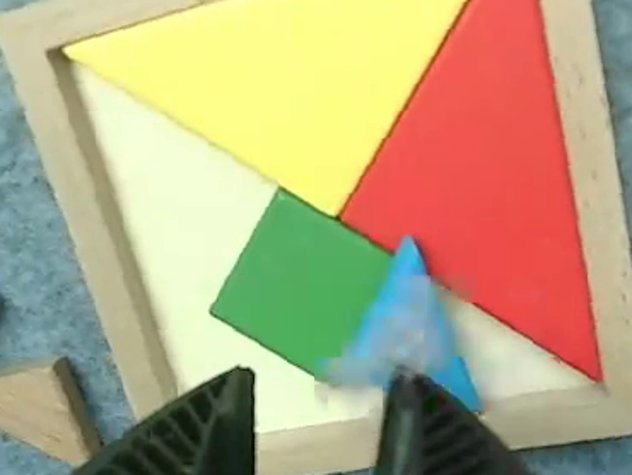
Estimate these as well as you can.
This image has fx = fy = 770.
Seen from the camera, the red triangle near <484, 154> lies at a depth of 16.1 cm.
The distance between the lens and the green square near <301, 282> is 17.4 cm.
From where the picture was taken, the spot at pixel <450, 77> is about 15.7 cm away.
From the viewpoint of this photo, the square wooden tray near <89, 173> is 17.6 cm away.
Seen from the camera, the yellow triangle near <304, 58> lies at a depth of 16.0 cm.
The depth of the spot at pixel <123, 94> is 17.6 cm.
